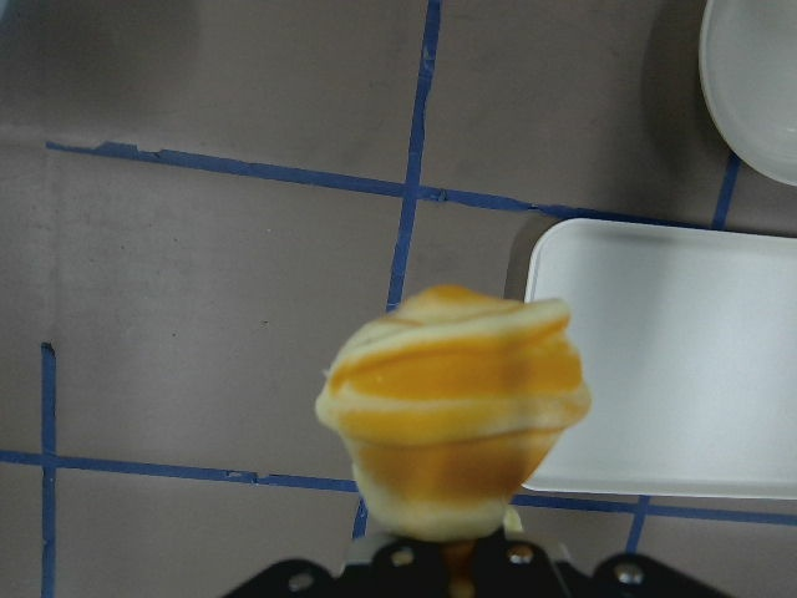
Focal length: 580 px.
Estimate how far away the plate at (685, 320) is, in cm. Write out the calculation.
True size ≈ 22.7 cm
Edges: (660, 494), (662, 227)
Size in the image = √((662 - 660)² + (494 - 227)²) = 267 px
Depth = focal length × true size / size in the image = 580 × 22.7 / 267 = 49.3 cm
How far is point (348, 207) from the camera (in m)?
0.41
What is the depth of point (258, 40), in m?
0.38
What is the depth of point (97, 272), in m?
0.41
